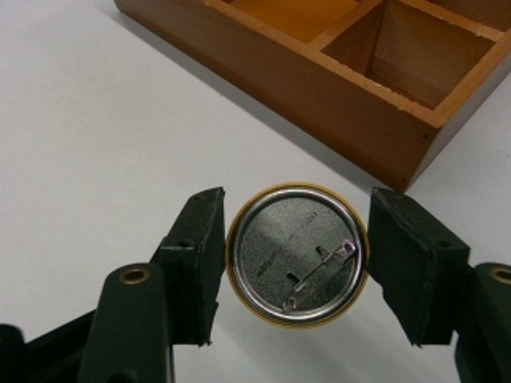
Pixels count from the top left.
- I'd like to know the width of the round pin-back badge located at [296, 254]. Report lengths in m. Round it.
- I'd estimate 0.04 m.
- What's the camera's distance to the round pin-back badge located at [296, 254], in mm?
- It's 91 mm away.
